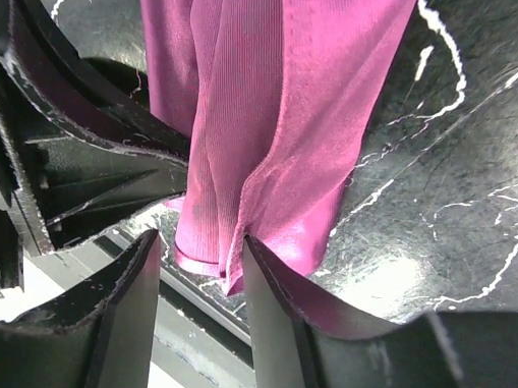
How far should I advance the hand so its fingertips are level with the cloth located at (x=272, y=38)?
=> 1.0 inches
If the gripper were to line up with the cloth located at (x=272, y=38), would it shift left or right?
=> Right
